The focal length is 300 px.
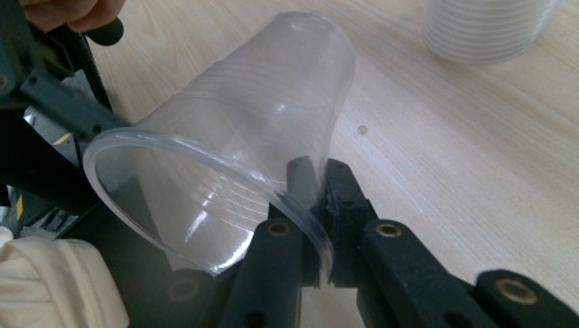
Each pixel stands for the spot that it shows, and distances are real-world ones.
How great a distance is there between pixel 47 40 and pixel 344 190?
13.3 cm

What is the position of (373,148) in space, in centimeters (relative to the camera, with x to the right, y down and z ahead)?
(5.1, -0.9, 18.1)

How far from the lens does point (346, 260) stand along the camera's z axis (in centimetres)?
8.0

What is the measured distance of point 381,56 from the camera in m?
0.207

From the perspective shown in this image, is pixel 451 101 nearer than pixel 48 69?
No

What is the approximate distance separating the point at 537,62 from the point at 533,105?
30 mm

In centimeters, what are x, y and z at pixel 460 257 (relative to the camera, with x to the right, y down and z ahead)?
(8.4, 4.6, 14.4)

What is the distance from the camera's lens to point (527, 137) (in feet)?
0.513

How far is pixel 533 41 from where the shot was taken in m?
0.175

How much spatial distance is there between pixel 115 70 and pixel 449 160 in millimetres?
319

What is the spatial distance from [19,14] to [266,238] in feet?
0.391

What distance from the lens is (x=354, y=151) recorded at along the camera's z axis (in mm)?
184

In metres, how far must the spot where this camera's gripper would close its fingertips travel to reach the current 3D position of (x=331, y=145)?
0.083

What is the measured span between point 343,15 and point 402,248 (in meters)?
0.218

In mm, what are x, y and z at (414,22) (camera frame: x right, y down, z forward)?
(89, -101, 210)

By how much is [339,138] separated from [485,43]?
9.9cm

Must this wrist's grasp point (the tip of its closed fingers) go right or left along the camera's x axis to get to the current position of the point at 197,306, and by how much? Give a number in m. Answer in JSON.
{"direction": "left", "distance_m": 0.025}

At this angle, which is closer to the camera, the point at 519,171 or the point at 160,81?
the point at 519,171

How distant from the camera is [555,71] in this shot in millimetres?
166

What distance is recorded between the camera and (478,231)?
0.479 ft

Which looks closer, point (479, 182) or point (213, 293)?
point (213, 293)

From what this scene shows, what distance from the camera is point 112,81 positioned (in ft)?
0.979

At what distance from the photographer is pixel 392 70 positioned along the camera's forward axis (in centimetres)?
20.0

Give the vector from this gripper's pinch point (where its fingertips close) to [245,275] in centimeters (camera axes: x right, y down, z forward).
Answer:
(-1.7, 1.5, -5.6)

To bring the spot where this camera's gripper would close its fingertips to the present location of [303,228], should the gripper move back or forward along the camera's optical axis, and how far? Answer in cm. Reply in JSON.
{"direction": "back", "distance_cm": 3.4}

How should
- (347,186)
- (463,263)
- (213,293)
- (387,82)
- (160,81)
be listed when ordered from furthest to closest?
1. (160,81)
2. (387,82)
3. (463,263)
4. (347,186)
5. (213,293)

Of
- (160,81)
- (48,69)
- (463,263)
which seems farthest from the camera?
(160,81)
